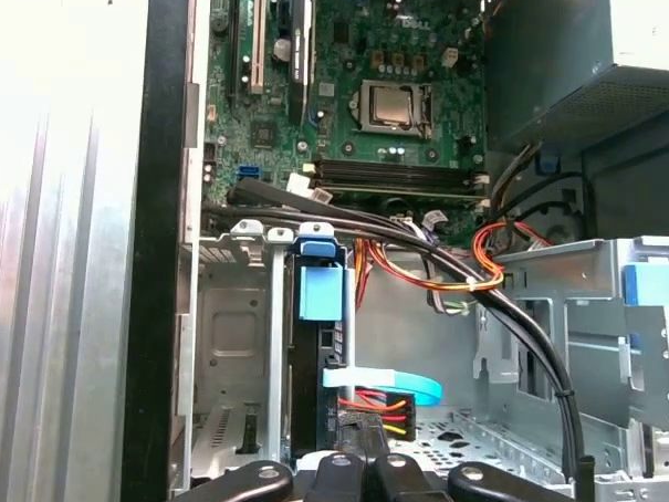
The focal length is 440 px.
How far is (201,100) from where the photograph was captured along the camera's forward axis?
20.8cm

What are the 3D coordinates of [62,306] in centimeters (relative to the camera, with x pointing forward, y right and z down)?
(34.0, -21.4, 4.4)

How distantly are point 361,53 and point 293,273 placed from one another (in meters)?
0.25

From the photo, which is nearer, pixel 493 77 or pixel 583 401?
pixel 583 401

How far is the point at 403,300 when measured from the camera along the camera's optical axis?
15.13 inches

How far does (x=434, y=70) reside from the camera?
1.284 ft

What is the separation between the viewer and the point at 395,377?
21.0 centimetres

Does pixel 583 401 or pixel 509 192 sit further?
pixel 509 192

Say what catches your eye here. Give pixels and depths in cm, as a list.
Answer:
- disk (309,376): 21.4 cm

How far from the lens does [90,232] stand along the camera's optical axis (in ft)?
1.15

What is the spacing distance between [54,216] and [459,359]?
359 mm

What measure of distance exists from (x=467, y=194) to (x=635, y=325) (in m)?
0.18

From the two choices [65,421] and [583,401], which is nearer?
[583,401]

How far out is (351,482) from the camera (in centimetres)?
9.8

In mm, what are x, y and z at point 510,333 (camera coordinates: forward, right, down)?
(332, 134, 63)

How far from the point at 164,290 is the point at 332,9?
0.31 meters

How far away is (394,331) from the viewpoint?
380 mm

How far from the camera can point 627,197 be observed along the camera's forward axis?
1.197 feet
